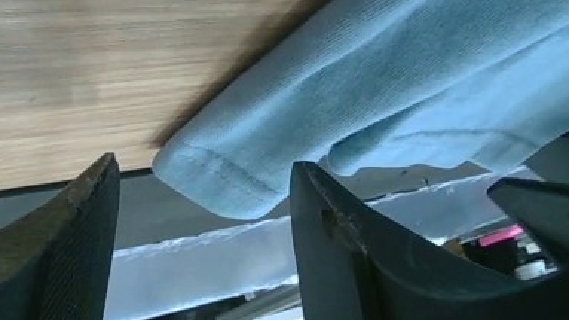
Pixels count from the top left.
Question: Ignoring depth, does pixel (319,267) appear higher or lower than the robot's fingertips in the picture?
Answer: lower

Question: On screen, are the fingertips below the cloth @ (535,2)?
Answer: yes

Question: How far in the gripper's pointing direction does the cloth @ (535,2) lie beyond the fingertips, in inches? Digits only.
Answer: 1.2

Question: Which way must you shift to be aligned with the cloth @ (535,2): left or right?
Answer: right

